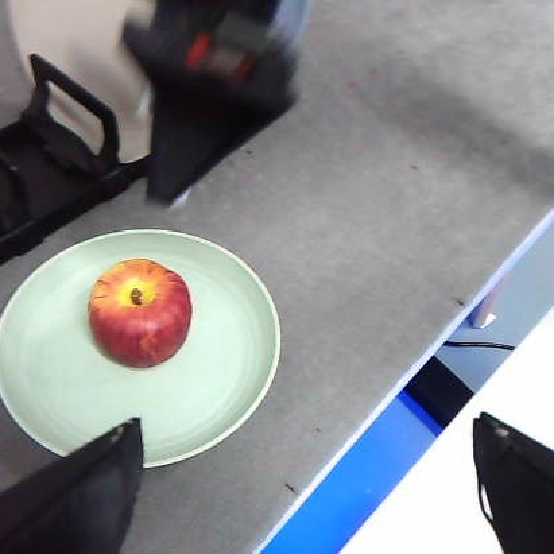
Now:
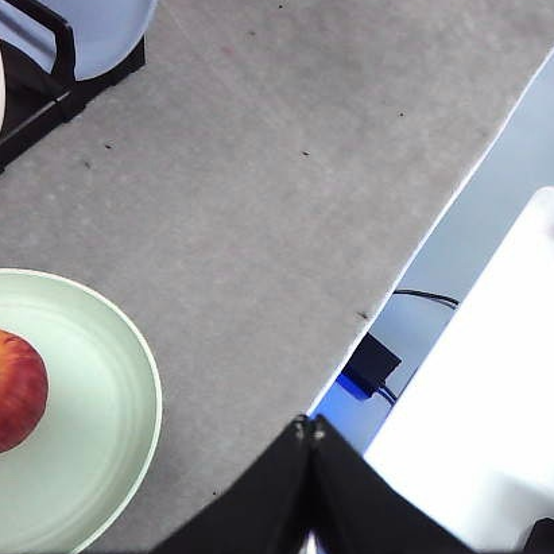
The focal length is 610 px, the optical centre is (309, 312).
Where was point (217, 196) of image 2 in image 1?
[336, 195]
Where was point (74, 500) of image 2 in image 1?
[201, 416]
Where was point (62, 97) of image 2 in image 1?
hidden
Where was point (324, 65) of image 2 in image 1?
[436, 99]
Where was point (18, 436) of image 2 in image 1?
[167, 349]
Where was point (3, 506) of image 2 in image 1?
[144, 413]
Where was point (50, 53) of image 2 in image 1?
hidden
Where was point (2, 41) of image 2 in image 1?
hidden
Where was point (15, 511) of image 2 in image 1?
[154, 418]
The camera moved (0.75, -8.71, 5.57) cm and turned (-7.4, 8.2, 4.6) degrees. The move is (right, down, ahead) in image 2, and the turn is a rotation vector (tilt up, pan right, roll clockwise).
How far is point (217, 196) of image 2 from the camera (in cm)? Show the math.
Same point in image 1: (336, 195)
Lens distortion: small
Corrected for the turn = (336, 195) rotated by (7.4, -8.2, -4.6) degrees = (235, 112)
Disparity in y = 112 − 196 = -84 px
Pixels from centre = 112 − 312 = -200 px
Depth = (focal length × move down − pixels from centre × move ahead) ÷ disparity = (610 × (-8.71) − (-200) × 5.57) ÷ (-84) = (-5313.1 − (-1114)) ÷ (-84) = -4199.1 ÷ (-84) = 50.0 cm
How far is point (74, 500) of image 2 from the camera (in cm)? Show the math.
Same point in image 1: (201, 416)
Lens distortion: small
Corrected for the turn = (201, 416) rotated by (7.4, -8.2, -4.6) degrees = (116, 350)
Disparity in y = 350 − 500 = -150 px
Pixels from centre = 350 − 312 = 38 px
Depth = (focal length × move down − pixels from centre × move ahead) ÷ disparity = (610 × (-8.71) − 38 × 5.57) ÷ (-150) = (-5313.1 − 211.66) ÷ (-150) = -5524.76 ÷ (-150) = 36.8 cm
